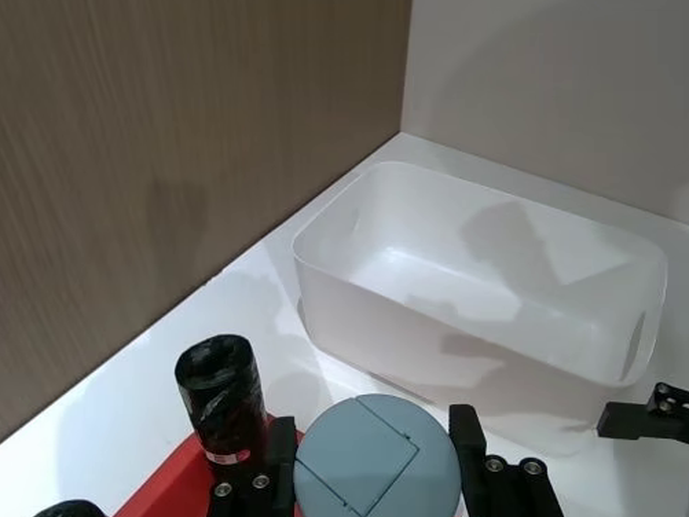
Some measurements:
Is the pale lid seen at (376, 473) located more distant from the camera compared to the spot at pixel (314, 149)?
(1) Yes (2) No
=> (2)
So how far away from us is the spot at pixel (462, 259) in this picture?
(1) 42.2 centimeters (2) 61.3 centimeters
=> (2)
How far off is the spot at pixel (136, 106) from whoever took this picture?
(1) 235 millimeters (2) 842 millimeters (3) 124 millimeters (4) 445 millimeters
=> (4)
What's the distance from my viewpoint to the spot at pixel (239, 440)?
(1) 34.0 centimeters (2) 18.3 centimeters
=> (1)
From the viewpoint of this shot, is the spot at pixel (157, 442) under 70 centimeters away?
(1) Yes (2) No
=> (1)
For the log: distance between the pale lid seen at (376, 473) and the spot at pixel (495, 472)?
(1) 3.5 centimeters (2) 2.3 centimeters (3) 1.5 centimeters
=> (1)
